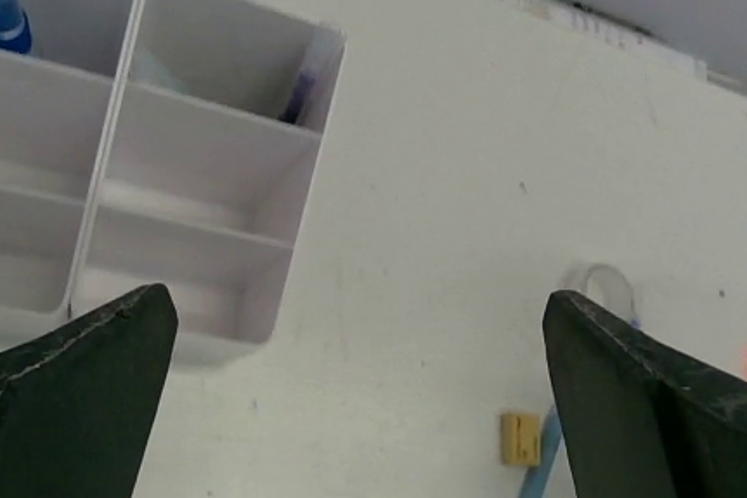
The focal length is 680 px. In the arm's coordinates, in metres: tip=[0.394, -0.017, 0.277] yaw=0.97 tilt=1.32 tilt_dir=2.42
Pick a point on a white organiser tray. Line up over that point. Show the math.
White organiser tray: at (90, 198)
Where the gripper would land: (171, 431)
Gap right in the image: about -0.060 m
Gap up in the image: about 0.084 m
Image right, in the arm's axes = (cos(yaw), sin(yaw)) = (cos(0.97), sin(0.97)) = (0.565, 0.825)
Image up, in the arm's axes = (-sin(yaw), cos(yaw)) = (-0.825, 0.565)
Move = gap right * image right + gap up * image up = -0.060 * (0.565, 0.825) + 0.084 * (-0.825, 0.565) = (-0.103, -0.002) m
Goal = tip + move = (0.394, -0.017) + (-0.103, -0.002) = (0.291, -0.019) m
Length of the move = sqrt((-0.103)^2 + (-0.002)^2) = 0.103 m
Already lined up (within 0.02 m)? 0.103 >= 0.02, so no
